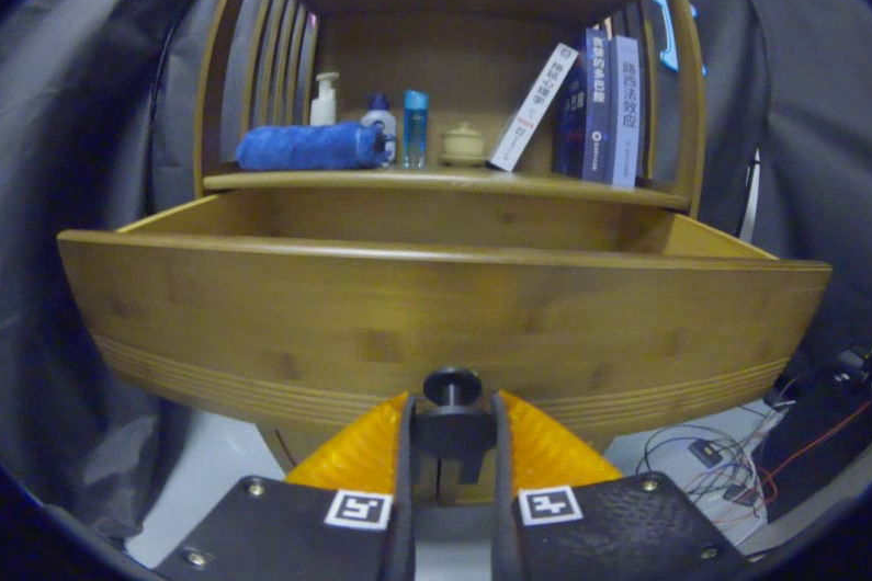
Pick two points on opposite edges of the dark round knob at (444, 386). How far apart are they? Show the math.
True span ~ 2.5 cm
Edges: (422, 386), (482, 386)
Span in pixels = 482 - 422 = 60 px
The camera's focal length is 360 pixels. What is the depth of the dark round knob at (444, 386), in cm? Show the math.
Distance = focal length * true span / span in pixels = 360 * 2.5 / 60 = 15.0 cm
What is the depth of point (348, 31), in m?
0.534
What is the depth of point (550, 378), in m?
0.153
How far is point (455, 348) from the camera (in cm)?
14.6
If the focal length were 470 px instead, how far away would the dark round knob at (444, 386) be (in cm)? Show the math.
Distance = focal length * true span / span in pixels = 470 * 2.5 / 60 = 19.6 cm
